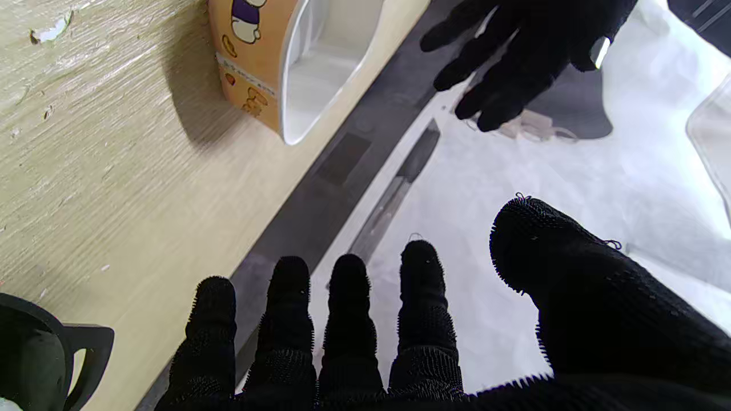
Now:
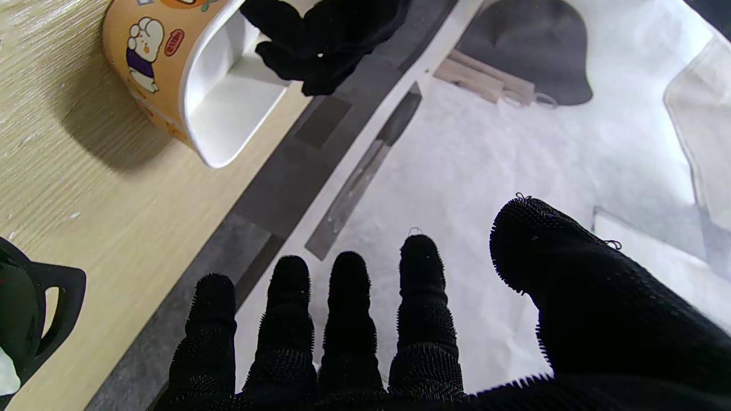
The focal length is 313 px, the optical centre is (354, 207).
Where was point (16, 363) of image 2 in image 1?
out of view
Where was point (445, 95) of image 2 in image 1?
[463, 131]
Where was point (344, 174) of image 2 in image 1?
[365, 211]
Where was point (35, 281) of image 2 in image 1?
[65, 345]
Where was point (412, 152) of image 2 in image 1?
[433, 189]
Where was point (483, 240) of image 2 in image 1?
hidden
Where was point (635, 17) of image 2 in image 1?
[650, 52]
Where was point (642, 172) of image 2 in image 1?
[673, 206]
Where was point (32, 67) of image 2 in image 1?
[80, 128]
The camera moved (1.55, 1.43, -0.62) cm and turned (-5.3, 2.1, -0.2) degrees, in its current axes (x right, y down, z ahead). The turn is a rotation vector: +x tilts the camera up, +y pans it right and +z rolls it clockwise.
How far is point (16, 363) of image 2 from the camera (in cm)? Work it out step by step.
Match in image 1: out of view, so can't triangulate
Depth by eye ≈ 16.4 cm
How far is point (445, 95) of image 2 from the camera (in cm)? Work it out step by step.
Match in image 1: (463, 131)
Lens distortion: small
Without the rotation = (463, 131) rotated by (5.3, -2.1, 0.2) degrees = (453, 101)
Shift in x = 453 - 445 = 8 px, too small to triangulate
Depth by eye ≈ 63.6 cm
